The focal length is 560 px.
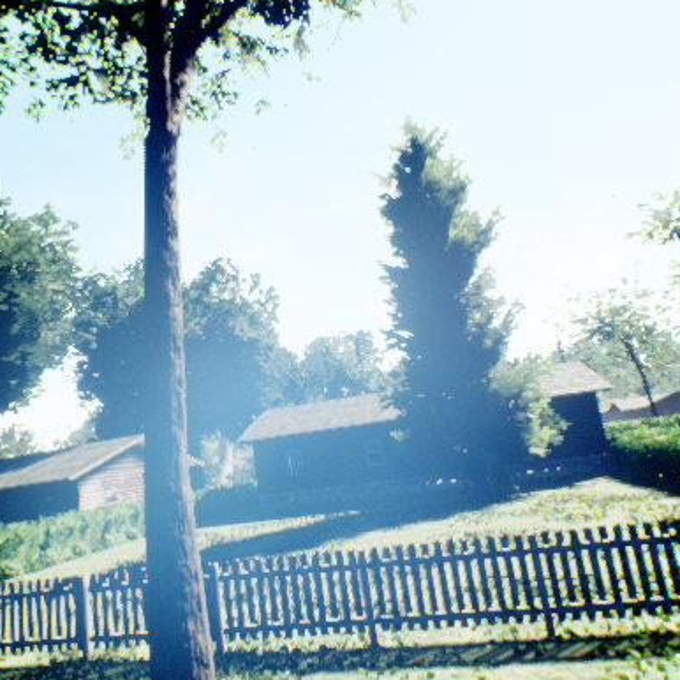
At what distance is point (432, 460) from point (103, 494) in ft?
62.0

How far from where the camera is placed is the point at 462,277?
30.4 metres

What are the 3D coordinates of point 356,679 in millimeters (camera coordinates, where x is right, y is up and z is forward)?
(195, -4416, 7324)

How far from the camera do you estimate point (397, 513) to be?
24963mm

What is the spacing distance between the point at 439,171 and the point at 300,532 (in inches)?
838

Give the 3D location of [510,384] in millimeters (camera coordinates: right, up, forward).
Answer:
(7883, -2148, 27104)

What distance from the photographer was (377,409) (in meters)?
35.3

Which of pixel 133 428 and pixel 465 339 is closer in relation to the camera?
pixel 465 339

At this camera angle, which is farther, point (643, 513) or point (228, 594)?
point (643, 513)

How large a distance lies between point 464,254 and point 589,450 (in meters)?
12.7

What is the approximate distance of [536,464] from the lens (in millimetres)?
32230

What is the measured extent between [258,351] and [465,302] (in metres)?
24.9

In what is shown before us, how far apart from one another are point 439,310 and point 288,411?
1507 centimetres

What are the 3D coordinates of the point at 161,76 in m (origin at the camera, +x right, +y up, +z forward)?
(-2.92, 4.26, 8.99)

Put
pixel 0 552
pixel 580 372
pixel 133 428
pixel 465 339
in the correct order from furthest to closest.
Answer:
1. pixel 133 428
2. pixel 580 372
3. pixel 465 339
4. pixel 0 552

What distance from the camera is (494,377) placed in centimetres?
2715

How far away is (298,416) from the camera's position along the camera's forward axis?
122 ft

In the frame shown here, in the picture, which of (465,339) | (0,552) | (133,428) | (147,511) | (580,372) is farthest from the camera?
(133,428)

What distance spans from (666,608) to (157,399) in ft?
25.0

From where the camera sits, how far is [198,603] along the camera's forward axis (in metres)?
7.45

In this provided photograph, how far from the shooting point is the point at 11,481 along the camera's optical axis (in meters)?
31.5

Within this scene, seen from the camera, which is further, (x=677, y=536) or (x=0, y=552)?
(x=0, y=552)

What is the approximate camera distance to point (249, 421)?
183ft
